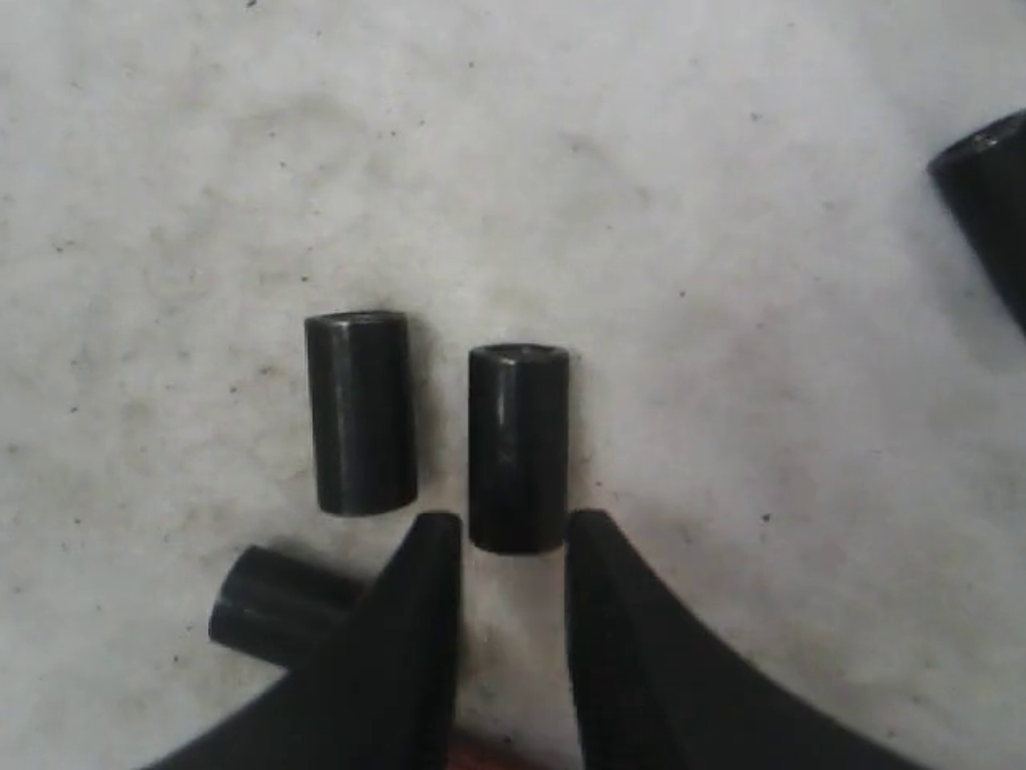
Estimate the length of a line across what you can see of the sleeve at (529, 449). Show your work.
Physical size ≈ 1.7 cm
Edge pixels: (468, 449), (568, 449)
Size in the image = 568 − 468 = 100 px
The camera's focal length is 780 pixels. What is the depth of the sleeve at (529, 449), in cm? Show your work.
Distance from the camera = focal length × physical size / size in the image = 780 × 1.7 / 100 = 13.3 cm
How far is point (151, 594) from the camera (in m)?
0.155
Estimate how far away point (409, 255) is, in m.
0.143
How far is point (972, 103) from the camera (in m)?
0.133
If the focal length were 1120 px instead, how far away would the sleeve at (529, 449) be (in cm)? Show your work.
Distance from the camera = focal length × physical size / size in the image = 1120 × 1.7 / 100 = 19.0 cm
